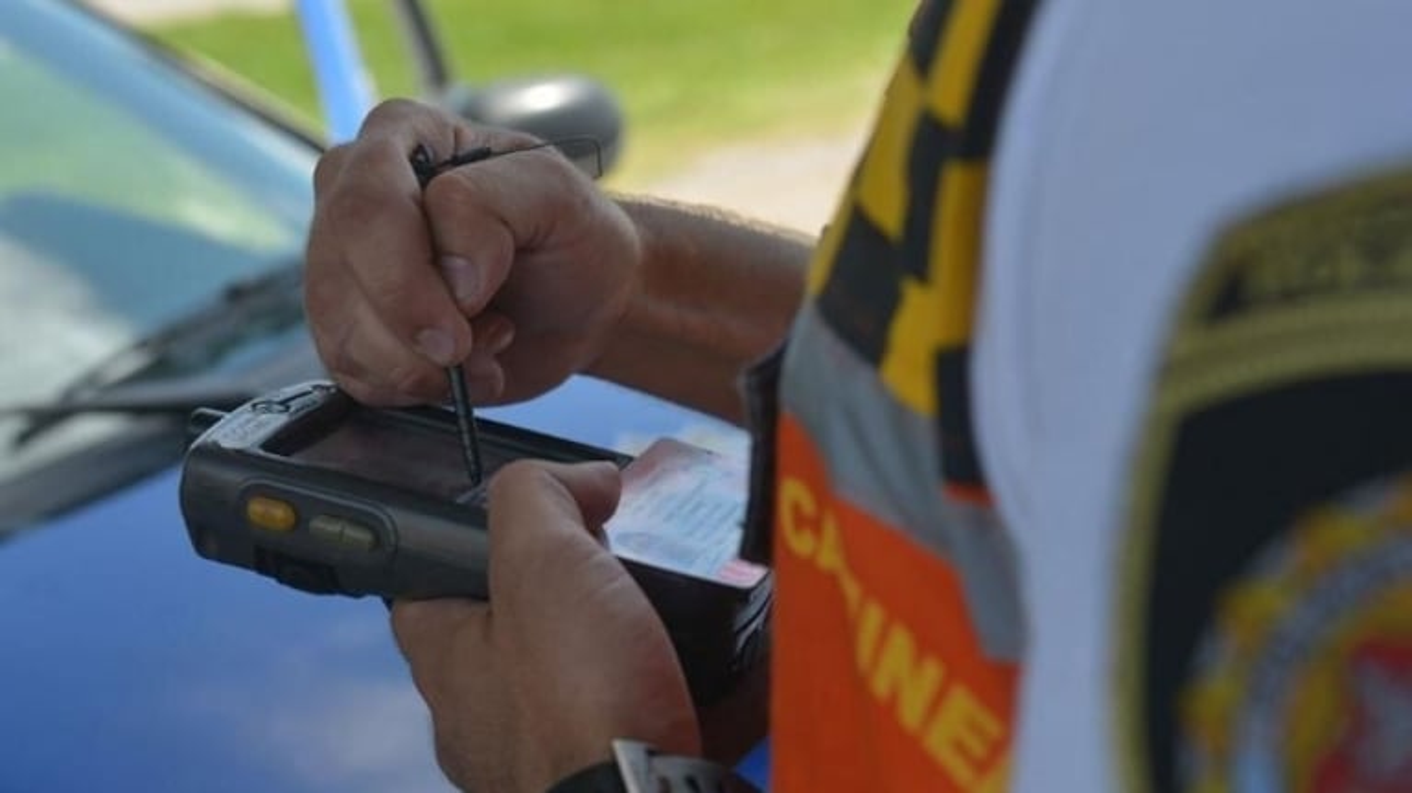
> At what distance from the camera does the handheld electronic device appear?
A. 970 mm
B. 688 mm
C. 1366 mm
A. 970 mm
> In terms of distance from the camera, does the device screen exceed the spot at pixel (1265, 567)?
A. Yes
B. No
A. Yes
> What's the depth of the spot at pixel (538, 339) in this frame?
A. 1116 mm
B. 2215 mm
A. 1116 mm
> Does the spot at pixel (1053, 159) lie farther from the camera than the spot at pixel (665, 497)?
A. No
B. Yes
A. No
